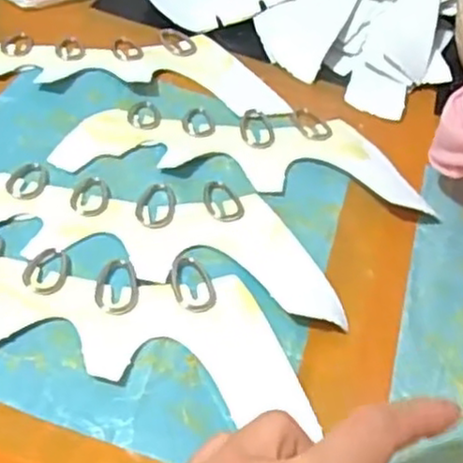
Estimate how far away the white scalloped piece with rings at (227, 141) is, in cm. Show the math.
Edges: (48, 156), (427, 203)
Actual size ≈ 23.0 cm
Size in the image = √((427 - 48)² + (203 - 156)²) = 382 px
Focal length ≈ 720 px
Distance = focal length × actual size / size in the image = 720 × 23.0 / 382 = 43.4 cm
